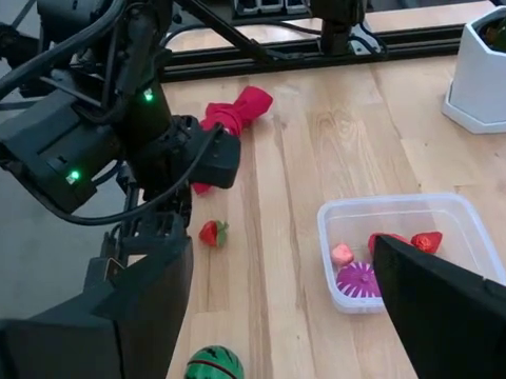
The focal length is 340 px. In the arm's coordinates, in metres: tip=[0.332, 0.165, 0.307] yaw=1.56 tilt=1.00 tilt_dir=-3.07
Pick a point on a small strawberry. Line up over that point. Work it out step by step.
Small strawberry: at (213, 231)
Spot straight below the gripper: below the picture
Error right in the picture: about -0.093 m
Error up in the picture: about 0.174 m
Picture right, in the arm's axes = (cos(yaw), sin(yaw)) = (cos(1.56), sin(1.56)) = (0.011, 1.000)
Picture up, in the arm's axes = (-sin(yaw), cos(yaw)) = (-1.000, 0.011)
Move = error right * picture right + error up * picture up = -0.093 * (0.011, 1.000) + 0.174 * (-1.000, 0.011) = (-0.175, -0.091) m
New position = tip + move = (0.332, 0.165) + (-0.175, -0.091) = (0.157, 0.074) m
Distance to move = sqrt((-0.175)^2 + (-0.091)^2) = 0.197 m
Lined up before moving (within 0.02 m)? 0.197 >= 0.02, so no
